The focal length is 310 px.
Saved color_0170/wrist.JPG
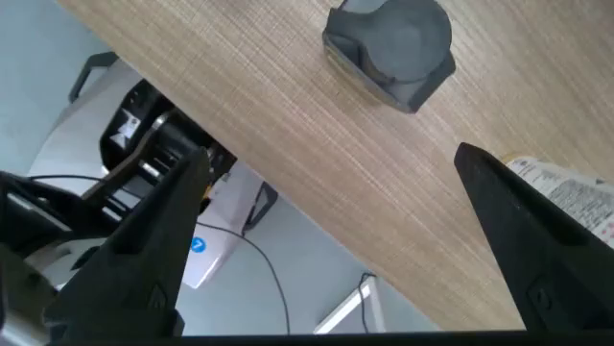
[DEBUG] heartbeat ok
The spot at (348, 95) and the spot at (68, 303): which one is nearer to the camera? the spot at (68, 303)
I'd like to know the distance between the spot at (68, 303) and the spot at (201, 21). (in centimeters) 20.7 cm
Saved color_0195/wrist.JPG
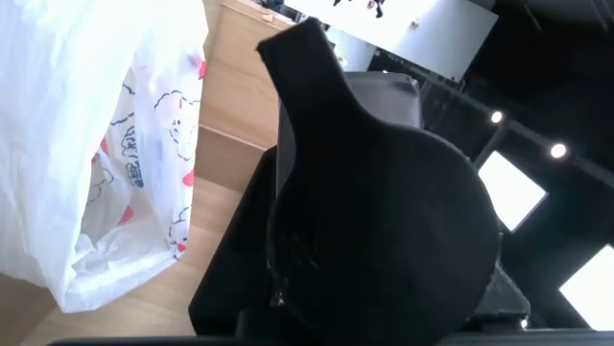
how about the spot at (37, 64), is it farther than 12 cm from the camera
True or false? true
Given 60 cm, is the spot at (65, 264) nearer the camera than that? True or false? true
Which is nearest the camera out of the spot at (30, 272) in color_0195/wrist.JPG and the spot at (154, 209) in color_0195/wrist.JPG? the spot at (30, 272) in color_0195/wrist.JPG
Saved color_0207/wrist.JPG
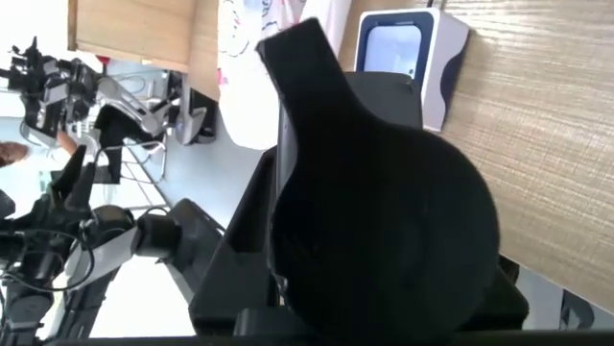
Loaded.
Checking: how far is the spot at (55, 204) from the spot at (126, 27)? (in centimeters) 43.6 cm
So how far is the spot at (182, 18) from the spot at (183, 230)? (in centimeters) 52.0 cm
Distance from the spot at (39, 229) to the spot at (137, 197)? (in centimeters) 290.7 cm
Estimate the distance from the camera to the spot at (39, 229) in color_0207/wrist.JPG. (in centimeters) 47.9 cm
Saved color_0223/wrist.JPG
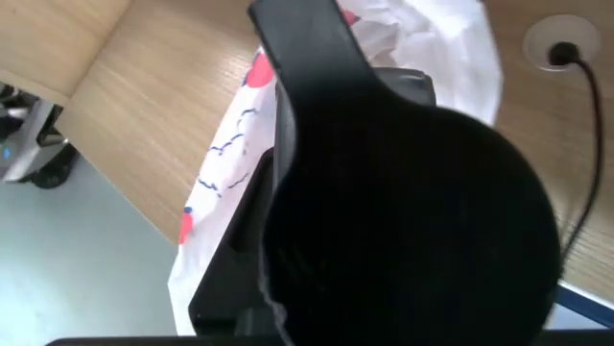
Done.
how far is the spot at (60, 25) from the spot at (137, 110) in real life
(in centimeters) 19.7 cm
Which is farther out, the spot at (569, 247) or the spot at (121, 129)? the spot at (121, 129)
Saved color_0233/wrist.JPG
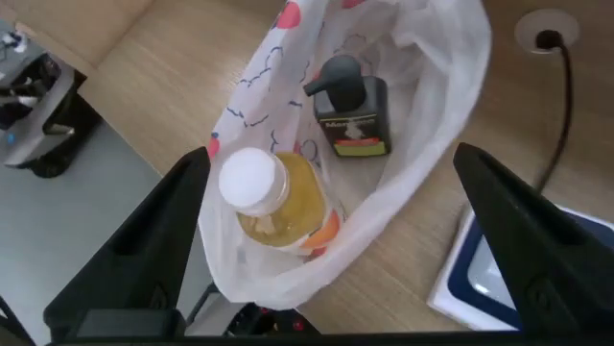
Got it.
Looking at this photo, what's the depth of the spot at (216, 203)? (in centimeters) 28.2 cm
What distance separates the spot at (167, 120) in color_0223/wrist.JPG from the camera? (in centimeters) 39.1 cm
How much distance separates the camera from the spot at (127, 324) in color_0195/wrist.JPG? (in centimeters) 41.2 cm
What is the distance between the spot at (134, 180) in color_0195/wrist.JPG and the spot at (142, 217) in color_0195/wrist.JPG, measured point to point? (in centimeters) 5.1 cm
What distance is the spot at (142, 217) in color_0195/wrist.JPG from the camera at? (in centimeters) 39.1 cm
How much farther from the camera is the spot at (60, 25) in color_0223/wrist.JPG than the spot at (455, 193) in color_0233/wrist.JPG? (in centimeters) 16.4 cm
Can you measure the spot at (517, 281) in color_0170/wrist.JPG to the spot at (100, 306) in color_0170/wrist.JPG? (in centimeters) 10.2 cm
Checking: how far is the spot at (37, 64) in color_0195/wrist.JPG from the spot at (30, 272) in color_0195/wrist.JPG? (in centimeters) 19.0 cm
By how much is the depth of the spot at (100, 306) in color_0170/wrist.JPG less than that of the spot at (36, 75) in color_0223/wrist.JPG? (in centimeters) 41.0 cm
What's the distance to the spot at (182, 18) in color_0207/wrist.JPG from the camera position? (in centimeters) 75.9 cm
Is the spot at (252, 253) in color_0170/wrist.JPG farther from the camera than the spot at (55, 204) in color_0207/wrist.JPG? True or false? true
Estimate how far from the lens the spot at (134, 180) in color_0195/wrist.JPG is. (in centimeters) 37.2 cm
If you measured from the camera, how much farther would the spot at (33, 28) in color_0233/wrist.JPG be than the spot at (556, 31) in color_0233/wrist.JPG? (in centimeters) 15.6 cm
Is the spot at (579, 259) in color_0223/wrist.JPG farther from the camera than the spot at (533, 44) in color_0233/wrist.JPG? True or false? false
